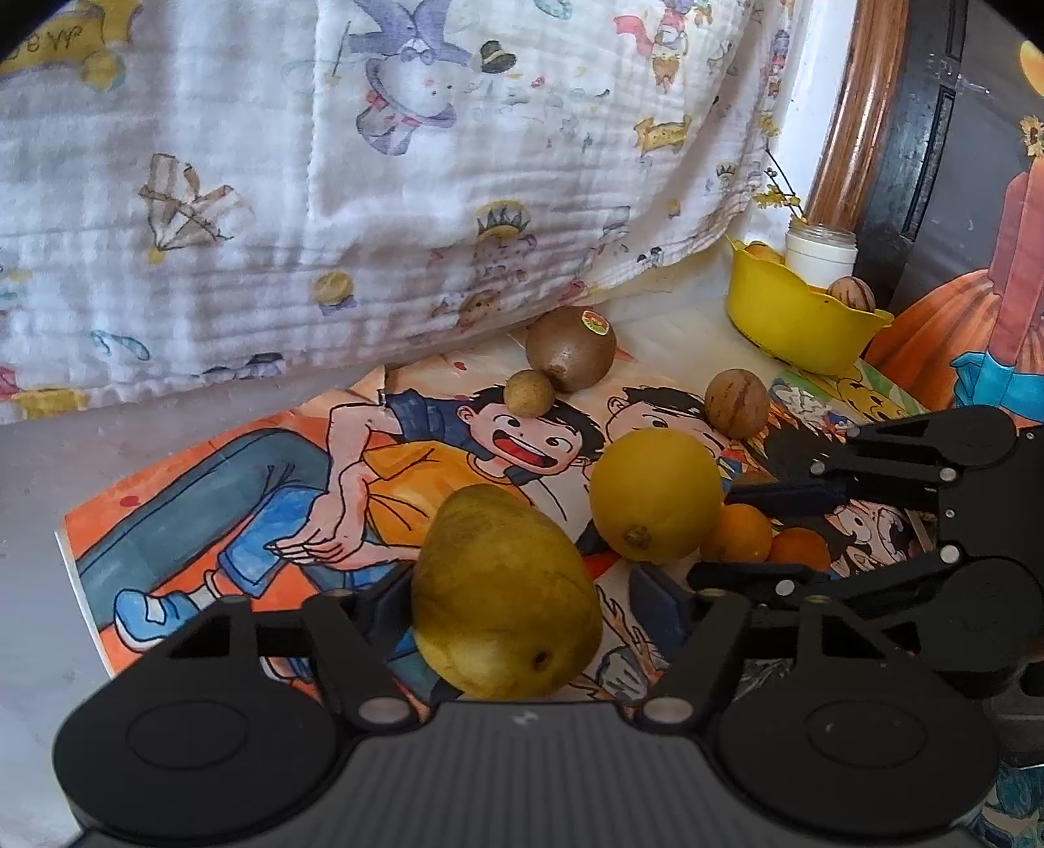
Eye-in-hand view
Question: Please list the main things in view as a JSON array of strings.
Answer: ["large yellow-green pear-shaped fruit", "round yellow fruit", "small orange fruits", "brown fruit with a sticker", "small tan round object", "striped brown round object", "yellow container", "white jar", "illustrated sheet", "printed white cloth", "black gripper parts"]

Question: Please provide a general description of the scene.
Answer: Several round and pear-shaped fruits rest on a colourful illustrated sheet, with black gripper parts visible in the foreground and at the right. A white cloth printed with playful figures hangs behind them. A yellow container holding a white jar and other items stands towards the back on the right.

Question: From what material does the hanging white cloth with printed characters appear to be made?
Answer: It appears to be made of a soft, crinkled woven fabric, such as cotton muslin.

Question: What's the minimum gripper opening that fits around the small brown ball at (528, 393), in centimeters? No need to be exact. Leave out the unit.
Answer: 3

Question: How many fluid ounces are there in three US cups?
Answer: There are 24 US fluid ounces in three US cups.

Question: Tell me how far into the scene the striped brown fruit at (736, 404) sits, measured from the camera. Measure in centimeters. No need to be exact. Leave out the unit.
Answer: 29

